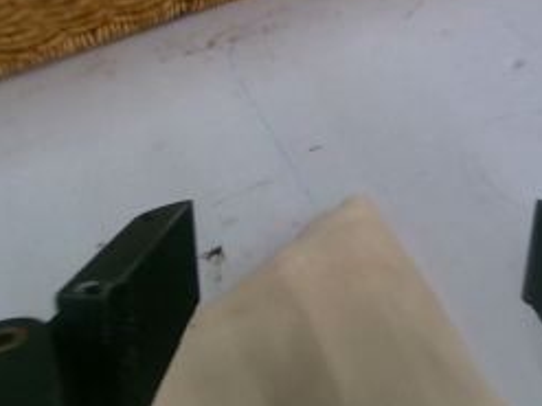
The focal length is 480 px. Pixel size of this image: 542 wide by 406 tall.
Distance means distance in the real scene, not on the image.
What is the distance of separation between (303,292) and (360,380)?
3.3 centimetres

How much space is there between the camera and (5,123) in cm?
22.1

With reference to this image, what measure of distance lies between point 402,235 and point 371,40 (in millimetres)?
105

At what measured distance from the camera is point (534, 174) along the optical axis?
0.556 ft

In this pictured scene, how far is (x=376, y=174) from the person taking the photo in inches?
7.06

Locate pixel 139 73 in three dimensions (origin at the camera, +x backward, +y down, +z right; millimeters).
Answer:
(-229, -60, -61)

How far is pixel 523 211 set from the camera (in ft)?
0.53

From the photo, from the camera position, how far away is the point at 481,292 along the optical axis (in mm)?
148

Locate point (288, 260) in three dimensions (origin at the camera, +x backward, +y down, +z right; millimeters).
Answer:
(-165, 20, 6)

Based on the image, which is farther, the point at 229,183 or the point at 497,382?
the point at 229,183

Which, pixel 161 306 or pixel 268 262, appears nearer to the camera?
pixel 161 306

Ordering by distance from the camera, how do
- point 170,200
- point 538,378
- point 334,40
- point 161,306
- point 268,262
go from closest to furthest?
point 161,306 → point 538,378 → point 268,262 → point 170,200 → point 334,40

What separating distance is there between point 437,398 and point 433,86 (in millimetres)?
128

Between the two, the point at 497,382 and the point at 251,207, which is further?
the point at 251,207

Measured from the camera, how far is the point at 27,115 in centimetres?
22.3

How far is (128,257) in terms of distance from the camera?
78 mm

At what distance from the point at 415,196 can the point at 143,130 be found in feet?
0.38

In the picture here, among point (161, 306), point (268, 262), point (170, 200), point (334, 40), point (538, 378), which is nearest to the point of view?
point (161, 306)

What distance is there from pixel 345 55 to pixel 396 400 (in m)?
0.15

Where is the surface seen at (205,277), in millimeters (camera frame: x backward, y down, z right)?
(-166, 26, -22)

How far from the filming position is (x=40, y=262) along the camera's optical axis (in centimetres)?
17.9

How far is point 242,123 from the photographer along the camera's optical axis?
0.667 feet

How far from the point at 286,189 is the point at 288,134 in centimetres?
2.7
